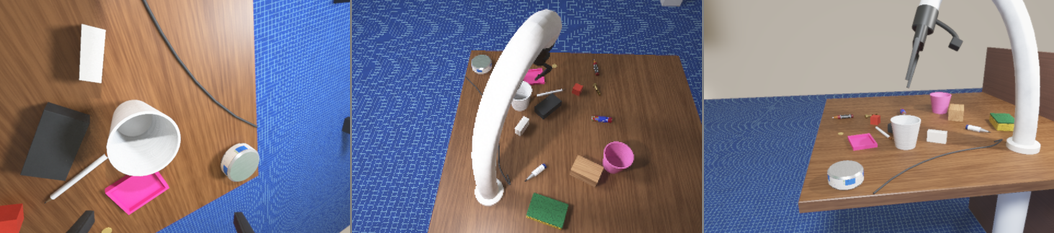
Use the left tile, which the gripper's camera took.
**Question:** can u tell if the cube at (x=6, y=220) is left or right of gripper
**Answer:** Left

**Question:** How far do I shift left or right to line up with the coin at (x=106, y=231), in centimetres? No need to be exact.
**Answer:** Left by 14 centimetres

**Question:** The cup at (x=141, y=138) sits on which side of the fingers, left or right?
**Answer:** Left

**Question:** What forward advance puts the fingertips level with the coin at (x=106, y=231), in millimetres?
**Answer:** About 204 millimetres

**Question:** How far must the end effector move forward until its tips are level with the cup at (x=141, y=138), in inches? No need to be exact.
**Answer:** About 7 inches

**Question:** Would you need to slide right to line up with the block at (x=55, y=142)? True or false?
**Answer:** False

